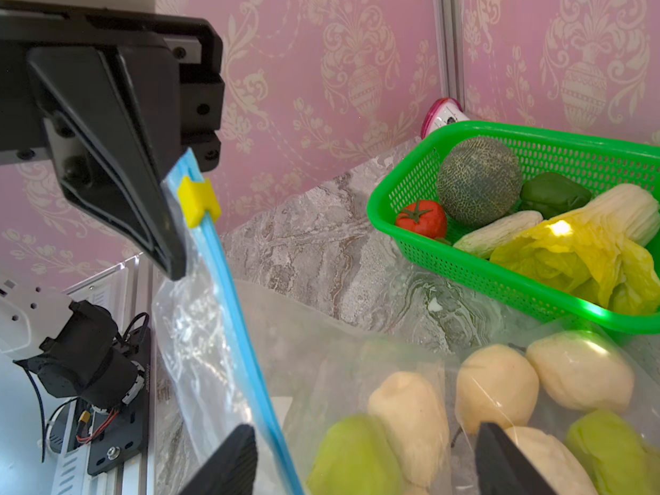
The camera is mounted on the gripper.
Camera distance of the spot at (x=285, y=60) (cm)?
around 67.2 centimetres
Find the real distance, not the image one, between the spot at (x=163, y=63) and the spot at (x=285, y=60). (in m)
around 0.587 metres
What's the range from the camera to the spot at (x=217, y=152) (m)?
around 0.205 metres
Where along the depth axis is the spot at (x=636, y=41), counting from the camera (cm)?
around 41.1 centimetres
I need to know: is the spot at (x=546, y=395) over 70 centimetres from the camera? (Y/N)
N
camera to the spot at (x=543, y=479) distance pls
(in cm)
around 7.0 centimetres
